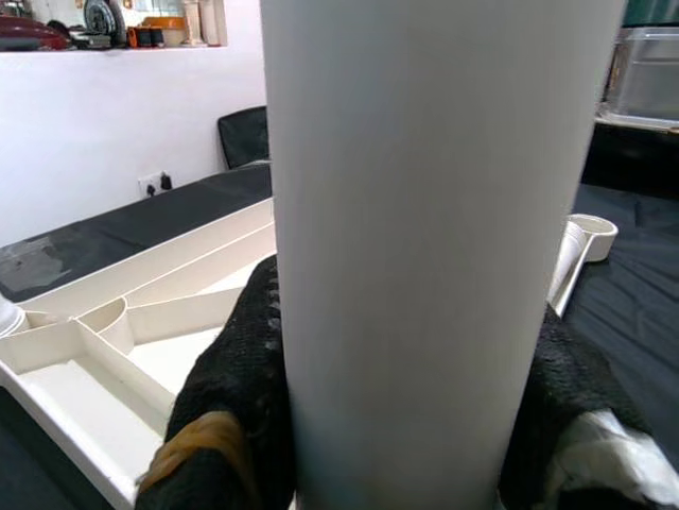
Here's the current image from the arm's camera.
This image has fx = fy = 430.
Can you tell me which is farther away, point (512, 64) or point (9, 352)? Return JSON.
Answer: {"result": "point (9, 352)"}
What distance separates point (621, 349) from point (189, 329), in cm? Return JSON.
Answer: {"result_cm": 31.2}
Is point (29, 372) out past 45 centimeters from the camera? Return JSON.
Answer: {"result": false}
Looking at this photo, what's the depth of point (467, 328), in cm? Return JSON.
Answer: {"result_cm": 5.1}
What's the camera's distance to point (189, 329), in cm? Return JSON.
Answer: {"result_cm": 31.0}
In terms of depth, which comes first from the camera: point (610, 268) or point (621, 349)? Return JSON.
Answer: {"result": "point (621, 349)"}
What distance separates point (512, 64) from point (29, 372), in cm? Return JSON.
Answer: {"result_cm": 33.0}
